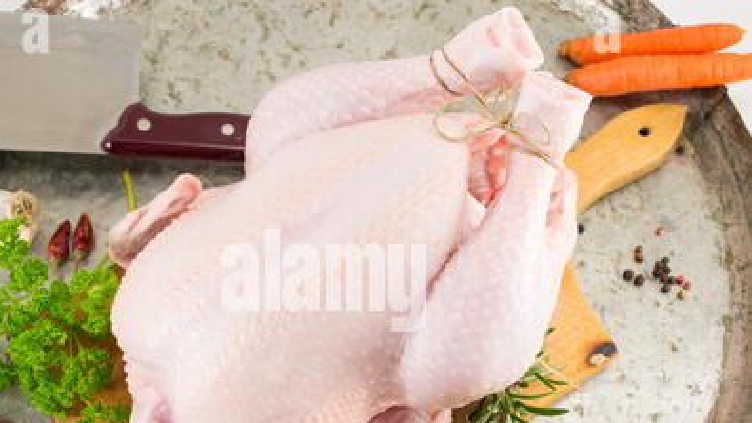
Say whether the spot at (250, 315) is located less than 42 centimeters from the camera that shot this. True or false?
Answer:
False
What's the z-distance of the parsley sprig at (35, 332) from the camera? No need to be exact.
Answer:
77 centimeters
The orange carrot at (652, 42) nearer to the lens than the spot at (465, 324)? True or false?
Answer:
False
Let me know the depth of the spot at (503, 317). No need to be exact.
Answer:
67 centimeters
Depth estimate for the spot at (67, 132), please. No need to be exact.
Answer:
85 centimeters
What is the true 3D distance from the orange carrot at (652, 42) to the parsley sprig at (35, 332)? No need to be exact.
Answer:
43 centimeters
